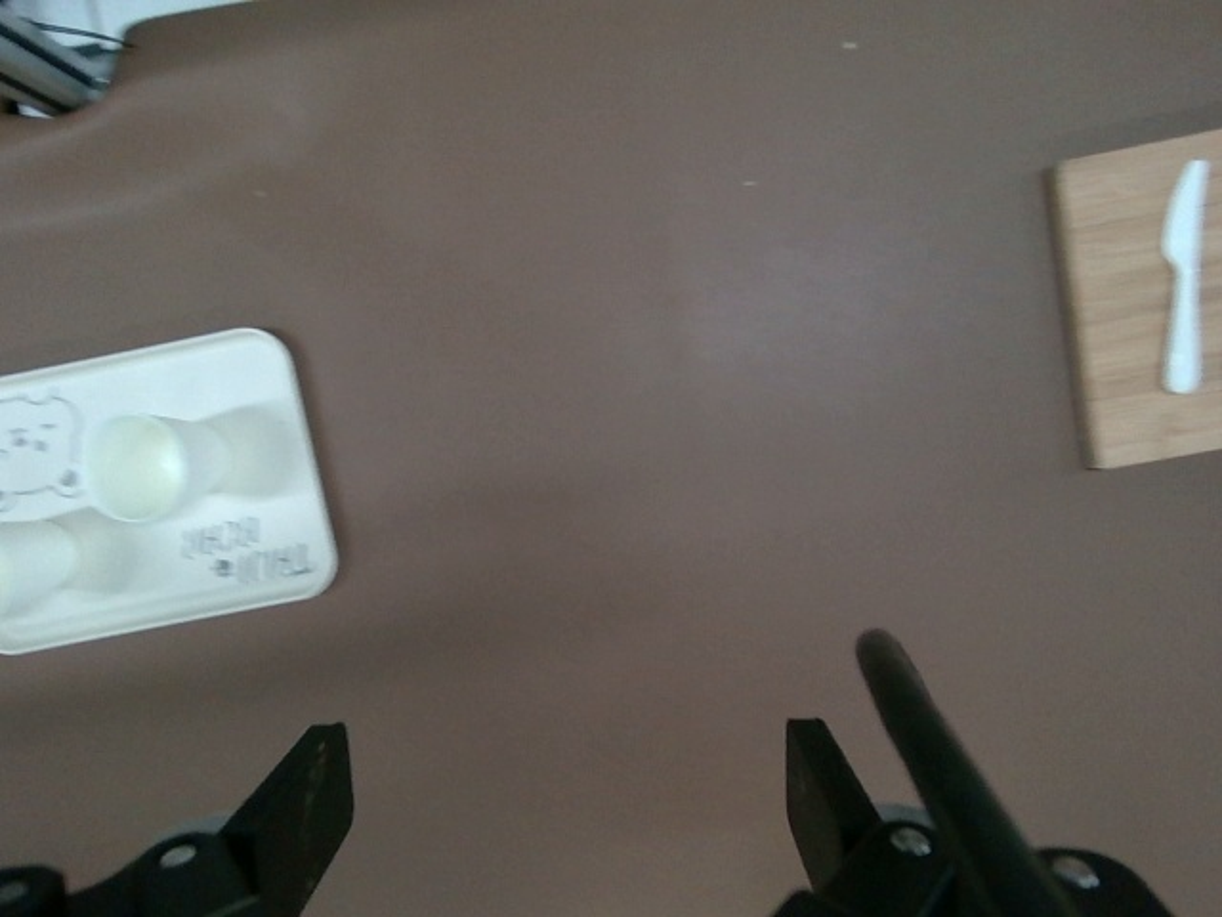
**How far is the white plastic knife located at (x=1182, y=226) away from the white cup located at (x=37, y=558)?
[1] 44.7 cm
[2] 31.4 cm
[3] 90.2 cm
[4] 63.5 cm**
[3] 90.2 cm

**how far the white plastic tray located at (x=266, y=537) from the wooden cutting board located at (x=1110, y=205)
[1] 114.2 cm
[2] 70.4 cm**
[2] 70.4 cm

